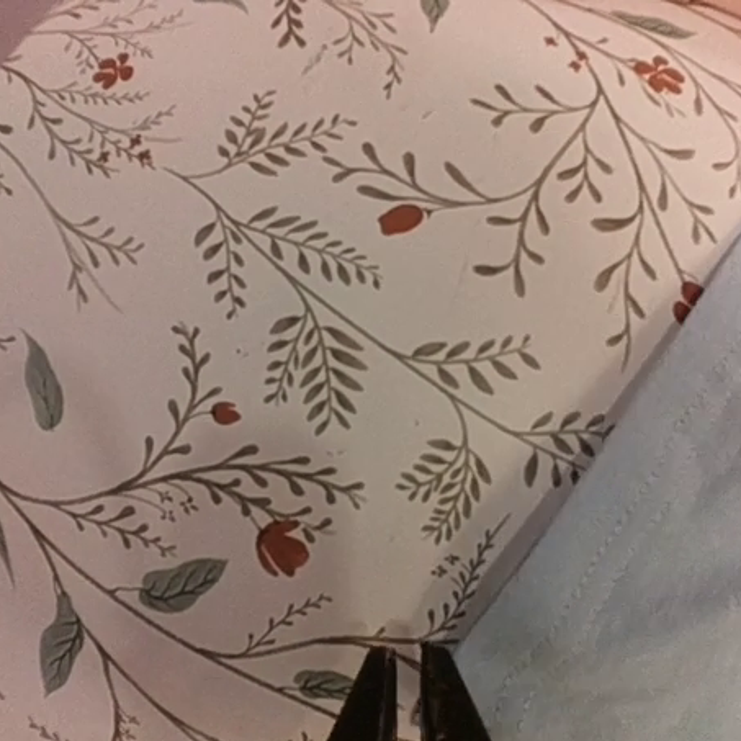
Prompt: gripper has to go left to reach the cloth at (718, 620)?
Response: nope

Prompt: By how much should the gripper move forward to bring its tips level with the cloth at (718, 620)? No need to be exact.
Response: roughly 0.01 m

